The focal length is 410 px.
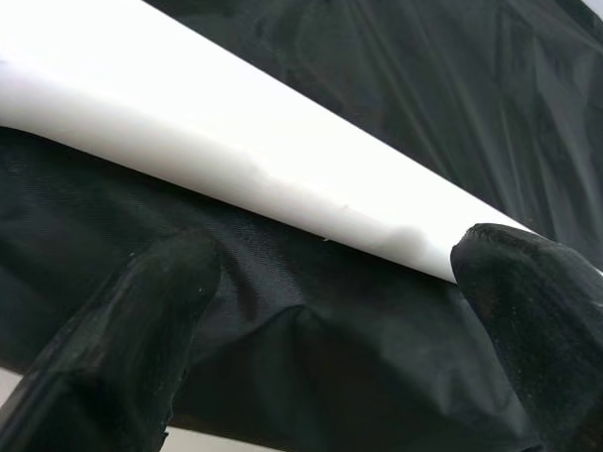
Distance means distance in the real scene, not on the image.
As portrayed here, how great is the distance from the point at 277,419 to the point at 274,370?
0.016 metres

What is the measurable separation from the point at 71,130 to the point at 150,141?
0.051 feet

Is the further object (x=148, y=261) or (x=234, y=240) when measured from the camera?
(x=234, y=240)

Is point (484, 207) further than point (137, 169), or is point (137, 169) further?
point (484, 207)

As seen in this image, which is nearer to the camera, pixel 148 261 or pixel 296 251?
pixel 148 261

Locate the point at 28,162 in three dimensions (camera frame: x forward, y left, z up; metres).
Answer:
(0.095, 0.065, 0.015)

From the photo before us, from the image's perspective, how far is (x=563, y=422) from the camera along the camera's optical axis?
64 mm

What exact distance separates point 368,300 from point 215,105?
84mm

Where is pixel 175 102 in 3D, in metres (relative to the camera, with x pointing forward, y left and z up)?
(0.089, 0.028, 0.027)

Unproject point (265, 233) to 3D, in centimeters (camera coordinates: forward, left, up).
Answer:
(12.3, 1.1, -0.2)

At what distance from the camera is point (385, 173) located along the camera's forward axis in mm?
118

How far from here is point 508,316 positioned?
77 mm

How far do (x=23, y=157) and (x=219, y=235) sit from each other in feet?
0.167

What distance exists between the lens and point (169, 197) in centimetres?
10.9

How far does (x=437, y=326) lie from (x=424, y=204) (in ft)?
0.175

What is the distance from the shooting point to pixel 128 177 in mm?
105

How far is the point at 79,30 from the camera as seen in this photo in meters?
0.079

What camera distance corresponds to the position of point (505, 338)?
78 mm

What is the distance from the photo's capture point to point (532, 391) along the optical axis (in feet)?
0.231

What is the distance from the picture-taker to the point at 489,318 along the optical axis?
3.35 inches

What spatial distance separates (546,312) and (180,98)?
8.4 centimetres
